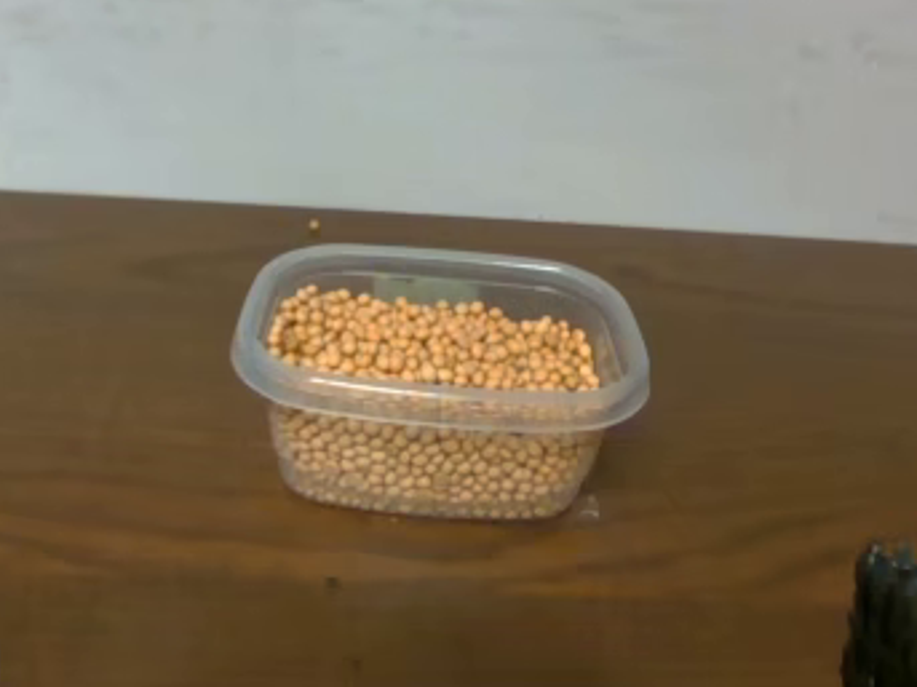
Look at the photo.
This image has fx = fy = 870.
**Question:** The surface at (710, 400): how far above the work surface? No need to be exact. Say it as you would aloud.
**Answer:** zero millimetres

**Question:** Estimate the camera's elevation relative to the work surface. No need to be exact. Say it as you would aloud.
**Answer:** two hundred forty-five millimetres

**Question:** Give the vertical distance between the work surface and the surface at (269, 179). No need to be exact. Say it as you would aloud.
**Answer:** twenty-one millimetres

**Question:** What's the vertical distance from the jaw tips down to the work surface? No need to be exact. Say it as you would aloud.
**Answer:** one hundred sixty-six millimetres

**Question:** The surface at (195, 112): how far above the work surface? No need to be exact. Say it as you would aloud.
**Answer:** sixty-five millimetres

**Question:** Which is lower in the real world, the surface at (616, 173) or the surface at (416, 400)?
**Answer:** the surface at (616, 173)

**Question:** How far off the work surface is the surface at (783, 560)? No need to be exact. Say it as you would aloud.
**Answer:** zero millimetres

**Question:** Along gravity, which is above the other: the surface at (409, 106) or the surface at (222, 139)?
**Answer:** the surface at (409, 106)

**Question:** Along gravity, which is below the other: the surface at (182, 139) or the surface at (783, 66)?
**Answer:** the surface at (182, 139)

